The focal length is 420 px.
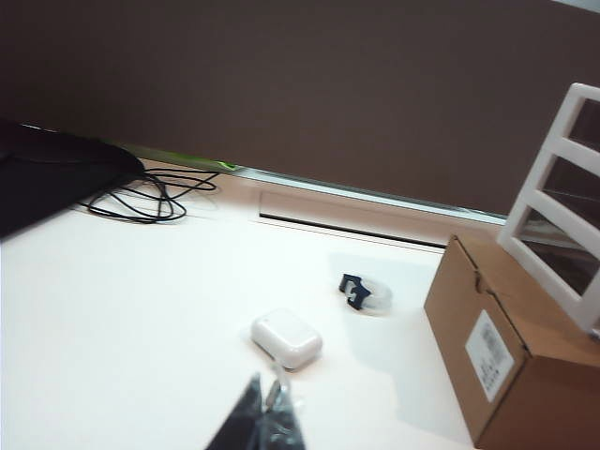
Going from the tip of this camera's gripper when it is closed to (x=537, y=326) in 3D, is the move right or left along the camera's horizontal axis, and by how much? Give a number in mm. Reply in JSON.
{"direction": "right", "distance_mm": 171}

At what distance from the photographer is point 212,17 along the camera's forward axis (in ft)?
1.911

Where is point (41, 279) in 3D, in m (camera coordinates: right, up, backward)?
(-0.228, -0.046, -0.367)

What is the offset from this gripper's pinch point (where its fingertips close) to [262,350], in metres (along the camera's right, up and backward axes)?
(-0.028, -0.064, -0.254)

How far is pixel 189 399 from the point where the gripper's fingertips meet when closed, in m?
0.225

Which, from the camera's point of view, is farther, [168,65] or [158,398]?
[168,65]

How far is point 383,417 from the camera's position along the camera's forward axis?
0.315 m

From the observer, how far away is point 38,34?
58.8cm

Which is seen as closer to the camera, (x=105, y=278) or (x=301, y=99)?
(x=105, y=278)

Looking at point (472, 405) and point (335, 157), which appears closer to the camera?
point (472, 405)

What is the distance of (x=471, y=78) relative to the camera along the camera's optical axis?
623 millimetres

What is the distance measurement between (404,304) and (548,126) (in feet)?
1.337

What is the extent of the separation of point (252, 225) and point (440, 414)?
31.4 cm

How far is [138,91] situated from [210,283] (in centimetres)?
36.1

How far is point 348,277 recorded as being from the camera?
448mm

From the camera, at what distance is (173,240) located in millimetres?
472

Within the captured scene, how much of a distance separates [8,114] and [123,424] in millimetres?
574

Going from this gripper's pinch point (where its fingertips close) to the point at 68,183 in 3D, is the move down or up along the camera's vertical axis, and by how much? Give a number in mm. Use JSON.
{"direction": "up", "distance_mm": 88}

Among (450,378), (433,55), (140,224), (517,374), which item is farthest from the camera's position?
(433,55)

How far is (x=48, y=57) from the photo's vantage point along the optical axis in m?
0.601

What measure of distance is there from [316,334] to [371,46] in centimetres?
43.1

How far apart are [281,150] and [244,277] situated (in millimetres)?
287

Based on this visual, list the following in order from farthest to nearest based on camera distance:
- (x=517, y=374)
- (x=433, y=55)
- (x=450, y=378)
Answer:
1. (x=433, y=55)
2. (x=450, y=378)
3. (x=517, y=374)

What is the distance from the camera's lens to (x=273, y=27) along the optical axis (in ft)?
1.932

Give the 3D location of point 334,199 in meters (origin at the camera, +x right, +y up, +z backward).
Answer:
(0.043, 0.044, -0.694)

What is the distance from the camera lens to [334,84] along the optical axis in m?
0.624

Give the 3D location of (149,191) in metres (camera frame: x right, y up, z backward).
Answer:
(-0.211, 0.046, -0.569)
